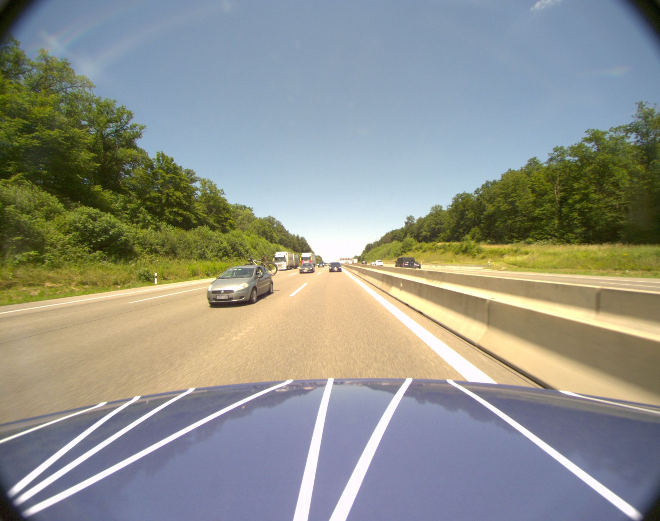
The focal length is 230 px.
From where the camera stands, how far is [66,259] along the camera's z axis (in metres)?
18.3

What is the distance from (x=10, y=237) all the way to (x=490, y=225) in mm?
87658

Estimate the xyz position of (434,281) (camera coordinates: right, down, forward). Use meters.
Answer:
(4.95, 0.88, 11.11)

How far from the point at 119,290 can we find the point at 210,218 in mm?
57941

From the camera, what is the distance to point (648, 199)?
3168cm

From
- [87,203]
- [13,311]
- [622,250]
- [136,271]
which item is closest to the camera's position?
[13,311]

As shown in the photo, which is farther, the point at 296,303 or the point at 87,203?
the point at 87,203

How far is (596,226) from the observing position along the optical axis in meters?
43.6

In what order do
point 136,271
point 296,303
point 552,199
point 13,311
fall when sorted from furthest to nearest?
point 552,199, point 136,271, point 13,311, point 296,303

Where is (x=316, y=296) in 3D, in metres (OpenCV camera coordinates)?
(-0.71, 1.57, 11.01)

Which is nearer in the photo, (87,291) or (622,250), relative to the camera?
(87,291)

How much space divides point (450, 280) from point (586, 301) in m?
5.25

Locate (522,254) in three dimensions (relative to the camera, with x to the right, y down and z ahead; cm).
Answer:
(3188, -149, 3855)

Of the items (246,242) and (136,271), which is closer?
(136,271)

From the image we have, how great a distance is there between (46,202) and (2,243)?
1016 centimetres

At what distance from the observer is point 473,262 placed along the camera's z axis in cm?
4598

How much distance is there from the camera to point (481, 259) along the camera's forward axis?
161ft

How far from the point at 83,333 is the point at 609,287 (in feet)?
75.5

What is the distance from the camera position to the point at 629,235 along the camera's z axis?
34.1 metres

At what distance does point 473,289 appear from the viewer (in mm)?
7985

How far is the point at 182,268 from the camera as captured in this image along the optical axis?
30035 mm

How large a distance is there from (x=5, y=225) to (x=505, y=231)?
93.9 metres

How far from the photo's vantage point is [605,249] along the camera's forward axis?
94.5 feet
